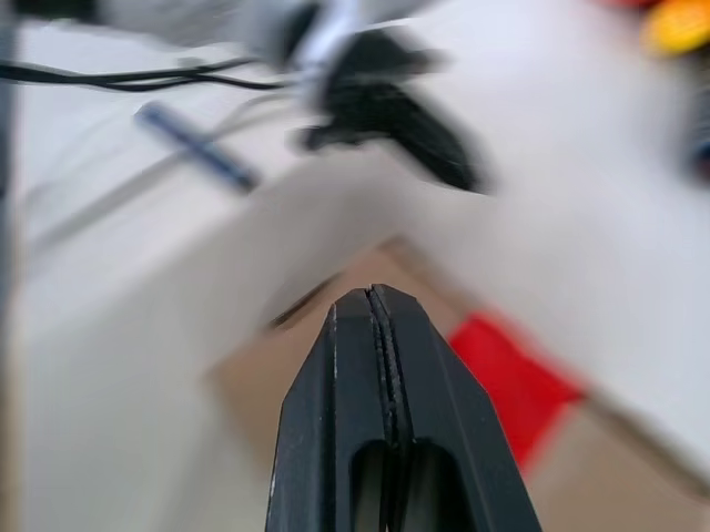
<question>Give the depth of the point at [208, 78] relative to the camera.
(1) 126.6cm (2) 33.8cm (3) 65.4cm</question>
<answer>2</answer>
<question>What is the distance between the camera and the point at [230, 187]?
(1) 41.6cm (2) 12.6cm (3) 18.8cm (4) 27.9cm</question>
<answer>4</answer>
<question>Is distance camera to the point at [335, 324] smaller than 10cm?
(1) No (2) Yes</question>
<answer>2</answer>
